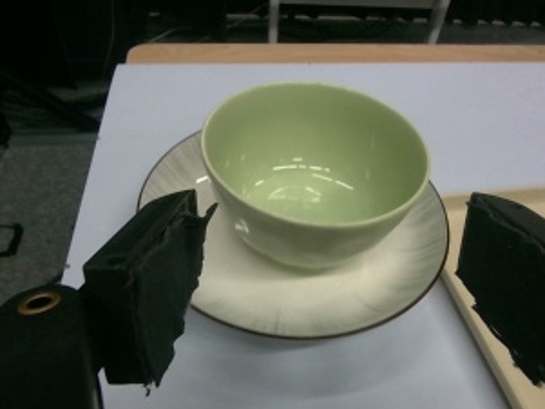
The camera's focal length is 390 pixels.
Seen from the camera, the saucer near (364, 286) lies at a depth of 9 inches.
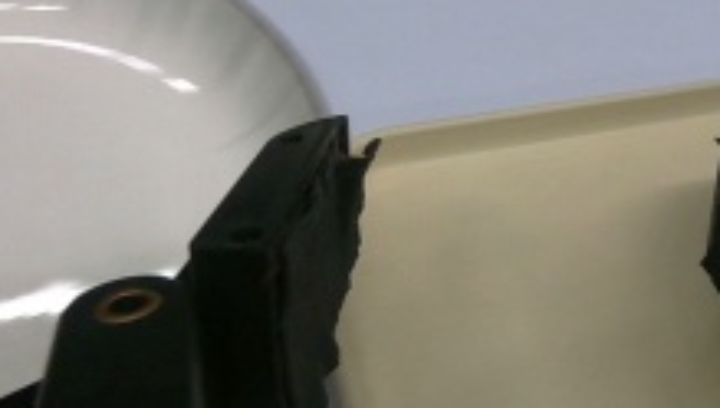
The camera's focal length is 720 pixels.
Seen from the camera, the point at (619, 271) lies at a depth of 8 inches.
